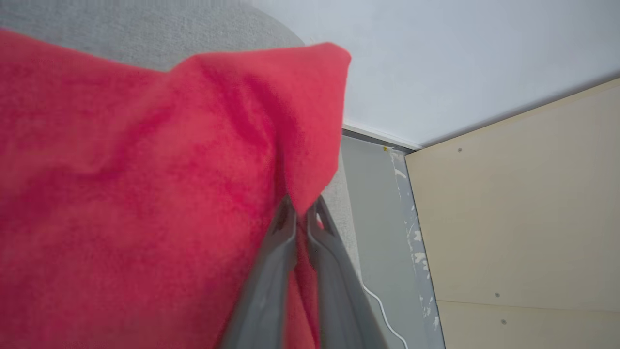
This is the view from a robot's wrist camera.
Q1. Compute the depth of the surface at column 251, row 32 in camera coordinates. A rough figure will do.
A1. The surface at column 251, row 32 sits about 0.21 metres away.

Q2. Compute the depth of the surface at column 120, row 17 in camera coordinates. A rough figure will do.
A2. The surface at column 120, row 17 sits about 0.14 metres away.

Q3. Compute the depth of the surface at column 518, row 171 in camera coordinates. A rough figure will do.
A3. The surface at column 518, row 171 sits about 0.61 metres away.

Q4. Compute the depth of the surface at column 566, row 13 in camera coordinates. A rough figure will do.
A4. The surface at column 566, row 13 sits about 0.37 metres away.

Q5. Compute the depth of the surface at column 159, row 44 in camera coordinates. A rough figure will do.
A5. The surface at column 159, row 44 sits about 0.15 metres away.

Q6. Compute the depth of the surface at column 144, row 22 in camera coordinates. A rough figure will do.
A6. The surface at column 144, row 22 sits about 0.15 metres away.

